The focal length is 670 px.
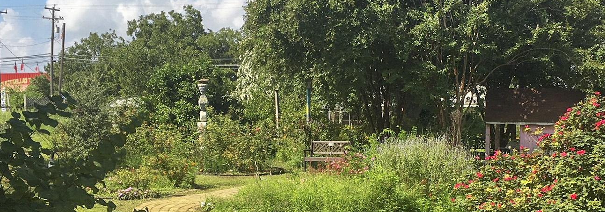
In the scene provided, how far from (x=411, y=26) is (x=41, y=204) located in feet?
51.1

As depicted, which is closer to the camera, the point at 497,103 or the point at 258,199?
the point at 258,199

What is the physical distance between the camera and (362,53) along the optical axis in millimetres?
17121

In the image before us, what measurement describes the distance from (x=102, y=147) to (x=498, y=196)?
3488 mm

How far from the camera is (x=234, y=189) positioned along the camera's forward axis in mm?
13671

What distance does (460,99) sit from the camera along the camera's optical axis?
18.4m

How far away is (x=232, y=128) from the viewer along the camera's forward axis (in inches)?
709

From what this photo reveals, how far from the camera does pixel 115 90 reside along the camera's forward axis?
48730 mm

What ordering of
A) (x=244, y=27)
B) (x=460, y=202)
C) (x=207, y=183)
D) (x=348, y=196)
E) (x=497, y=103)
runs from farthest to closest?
1. (x=244, y=27)
2. (x=497, y=103)
3. (x=207, y=183)
4. (x=348, y=196)
5. (x=460, y=202)

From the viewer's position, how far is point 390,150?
436 inches

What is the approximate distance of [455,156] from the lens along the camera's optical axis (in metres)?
10.9

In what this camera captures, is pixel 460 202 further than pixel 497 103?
No

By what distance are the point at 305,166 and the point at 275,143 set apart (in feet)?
7.35

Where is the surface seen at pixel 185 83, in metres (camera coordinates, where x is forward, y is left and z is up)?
(26.19, 4.53, 0.87)

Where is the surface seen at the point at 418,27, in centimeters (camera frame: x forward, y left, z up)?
(1684, -294, 200)

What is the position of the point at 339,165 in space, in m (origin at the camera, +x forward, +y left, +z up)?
(12.70, -0.71, -1.14)

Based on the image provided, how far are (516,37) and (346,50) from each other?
15.1ft

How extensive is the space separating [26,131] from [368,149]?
37.2ft

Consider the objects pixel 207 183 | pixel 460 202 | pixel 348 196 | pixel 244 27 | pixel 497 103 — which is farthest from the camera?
pixel 244 27

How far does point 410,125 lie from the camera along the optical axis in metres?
21.1

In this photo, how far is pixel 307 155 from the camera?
1788 centimetres

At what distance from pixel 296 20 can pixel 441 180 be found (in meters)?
7.79

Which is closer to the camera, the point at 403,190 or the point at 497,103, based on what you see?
the point at 403,190
